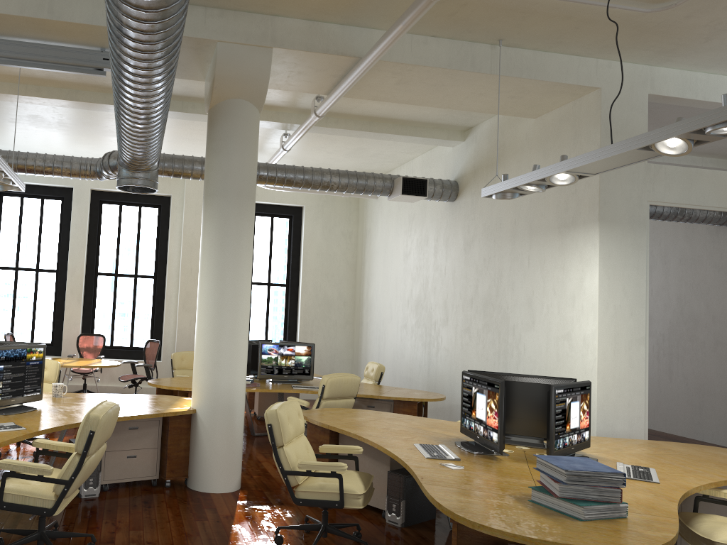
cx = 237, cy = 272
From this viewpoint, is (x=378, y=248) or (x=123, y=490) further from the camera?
(x=378, y=248)

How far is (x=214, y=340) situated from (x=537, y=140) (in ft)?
15.0

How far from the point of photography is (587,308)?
6.38 meters

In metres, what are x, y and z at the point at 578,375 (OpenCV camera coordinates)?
(3.49, 1.05, 6.44)

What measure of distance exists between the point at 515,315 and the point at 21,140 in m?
8.27

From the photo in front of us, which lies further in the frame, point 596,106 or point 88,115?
point 88,115

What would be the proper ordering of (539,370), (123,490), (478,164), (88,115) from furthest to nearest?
(88,115), (478,164), (539,370), (123,490)

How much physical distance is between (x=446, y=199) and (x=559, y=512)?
21.5 feet

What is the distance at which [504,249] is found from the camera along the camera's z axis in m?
7.88

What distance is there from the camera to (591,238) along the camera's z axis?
21.0 ft

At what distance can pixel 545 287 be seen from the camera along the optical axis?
23.1 feet

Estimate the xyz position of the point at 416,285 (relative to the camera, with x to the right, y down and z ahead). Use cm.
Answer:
(291, 21, 1026)

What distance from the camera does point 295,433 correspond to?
464 centimetres

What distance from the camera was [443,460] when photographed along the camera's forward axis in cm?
426

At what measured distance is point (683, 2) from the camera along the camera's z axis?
5.14m

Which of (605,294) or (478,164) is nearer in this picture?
(605,294)

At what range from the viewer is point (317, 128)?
28.7 feet

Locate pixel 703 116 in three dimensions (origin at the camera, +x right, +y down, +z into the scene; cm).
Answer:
(271, -91, 366)

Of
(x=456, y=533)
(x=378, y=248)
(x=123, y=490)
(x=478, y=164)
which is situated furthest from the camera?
(x=378, y=248)

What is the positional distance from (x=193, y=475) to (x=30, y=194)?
26.7 ft

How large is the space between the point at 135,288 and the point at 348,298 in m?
4.36

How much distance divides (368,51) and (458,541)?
421 cm

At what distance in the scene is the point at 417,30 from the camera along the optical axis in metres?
6.00
